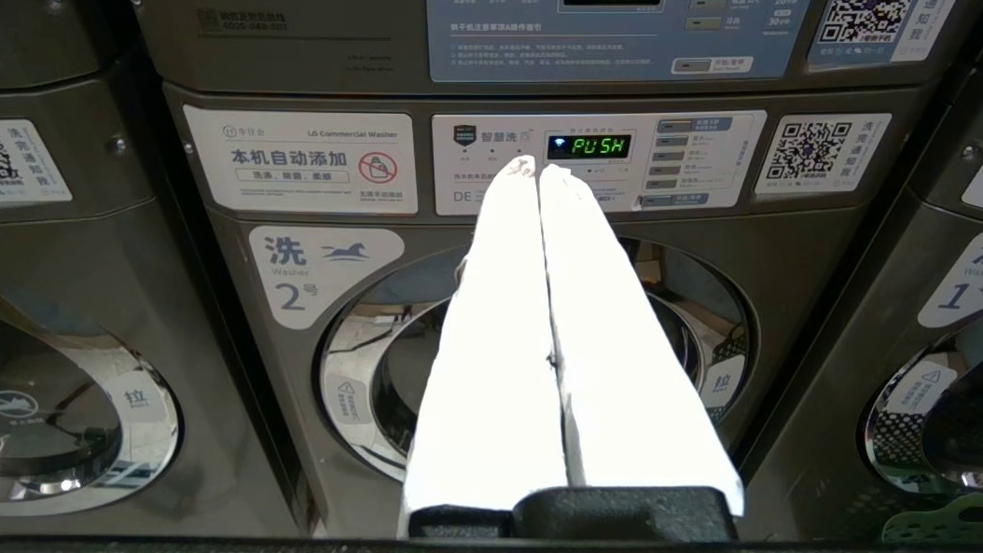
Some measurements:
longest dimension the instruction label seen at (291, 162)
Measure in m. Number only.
0.184
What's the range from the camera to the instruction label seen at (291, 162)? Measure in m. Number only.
0.518
